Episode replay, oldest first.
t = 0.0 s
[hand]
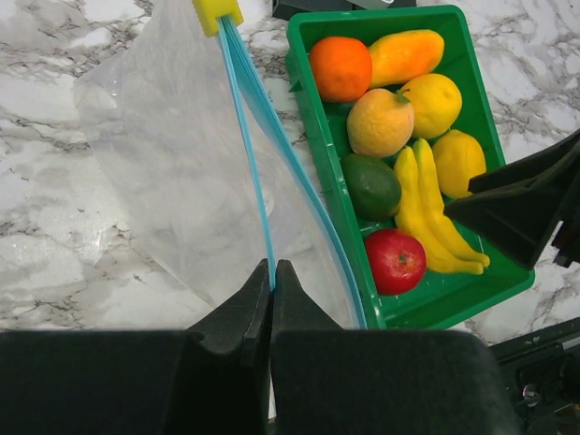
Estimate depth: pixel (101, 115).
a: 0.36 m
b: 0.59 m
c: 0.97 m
a
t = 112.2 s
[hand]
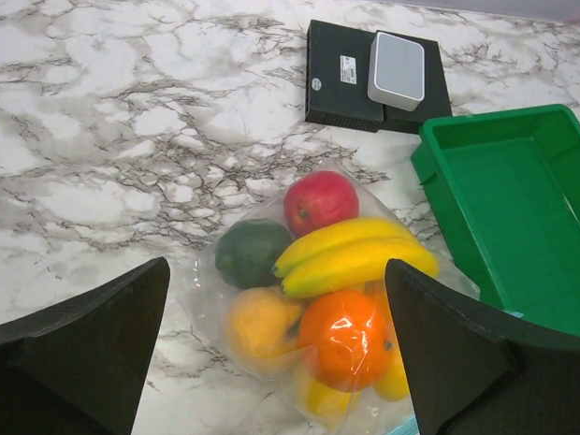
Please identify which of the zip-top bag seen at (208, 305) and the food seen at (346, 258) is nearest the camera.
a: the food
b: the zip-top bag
a
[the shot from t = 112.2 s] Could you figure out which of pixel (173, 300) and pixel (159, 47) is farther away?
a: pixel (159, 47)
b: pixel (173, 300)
a
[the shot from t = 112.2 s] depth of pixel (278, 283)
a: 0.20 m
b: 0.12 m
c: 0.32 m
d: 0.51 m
c
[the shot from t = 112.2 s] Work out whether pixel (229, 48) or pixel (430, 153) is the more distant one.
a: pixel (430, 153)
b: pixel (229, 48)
b
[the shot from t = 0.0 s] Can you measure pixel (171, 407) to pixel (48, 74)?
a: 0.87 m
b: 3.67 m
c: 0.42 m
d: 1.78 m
c
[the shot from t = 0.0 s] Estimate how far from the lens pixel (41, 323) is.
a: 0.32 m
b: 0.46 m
a
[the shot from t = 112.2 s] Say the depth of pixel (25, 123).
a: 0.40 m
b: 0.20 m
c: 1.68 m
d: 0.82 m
a
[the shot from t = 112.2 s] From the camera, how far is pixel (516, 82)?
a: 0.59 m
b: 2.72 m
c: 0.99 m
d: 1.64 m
a
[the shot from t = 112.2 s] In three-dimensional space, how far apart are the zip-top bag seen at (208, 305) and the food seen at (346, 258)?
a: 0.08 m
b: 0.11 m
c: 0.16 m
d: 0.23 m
c
